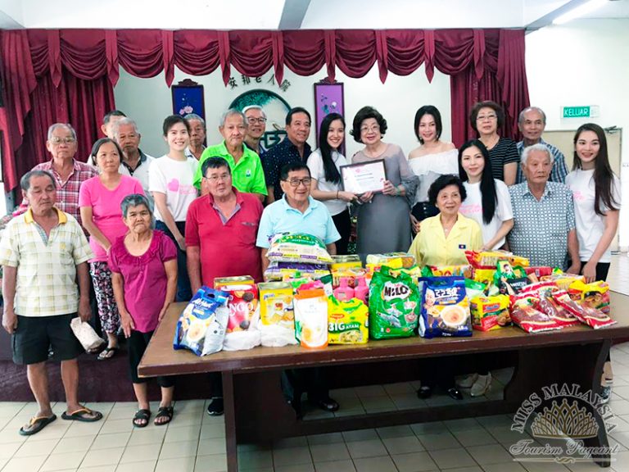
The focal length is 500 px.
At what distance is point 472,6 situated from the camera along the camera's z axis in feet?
19.9

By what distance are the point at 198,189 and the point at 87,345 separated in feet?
3.91

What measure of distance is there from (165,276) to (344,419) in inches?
51.0

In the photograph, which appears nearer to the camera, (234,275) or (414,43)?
(234,275)

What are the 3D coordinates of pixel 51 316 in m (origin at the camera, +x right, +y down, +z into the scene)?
(-1.53, 0.47, 2.91)

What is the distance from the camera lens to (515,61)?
6148 mm

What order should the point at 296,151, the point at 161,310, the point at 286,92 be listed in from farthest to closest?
the point at 286,92, the point at 296,151, the point at 161,310

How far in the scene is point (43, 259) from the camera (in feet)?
9.34

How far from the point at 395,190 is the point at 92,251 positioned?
1.99 metres

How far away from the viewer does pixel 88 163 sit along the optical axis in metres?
3.78

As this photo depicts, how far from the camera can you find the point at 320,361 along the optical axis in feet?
6.36

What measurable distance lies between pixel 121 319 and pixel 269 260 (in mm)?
950

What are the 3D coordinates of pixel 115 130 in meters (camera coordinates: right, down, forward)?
(-1.49, -0.79, 3.74)

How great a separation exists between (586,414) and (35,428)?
302 cm

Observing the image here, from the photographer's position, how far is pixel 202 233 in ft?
9.36

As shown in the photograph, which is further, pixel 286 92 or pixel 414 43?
pixel 286 92

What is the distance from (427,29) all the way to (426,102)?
2.21m

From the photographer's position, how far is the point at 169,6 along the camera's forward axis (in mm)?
5605

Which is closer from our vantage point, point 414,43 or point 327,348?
point 327,348

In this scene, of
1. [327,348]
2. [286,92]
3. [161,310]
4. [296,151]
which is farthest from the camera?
[286,92]

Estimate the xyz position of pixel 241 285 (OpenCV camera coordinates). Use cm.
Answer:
(-32, 22, 220)

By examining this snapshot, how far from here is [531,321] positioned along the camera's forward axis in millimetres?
2105

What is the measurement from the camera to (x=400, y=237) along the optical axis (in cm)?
341
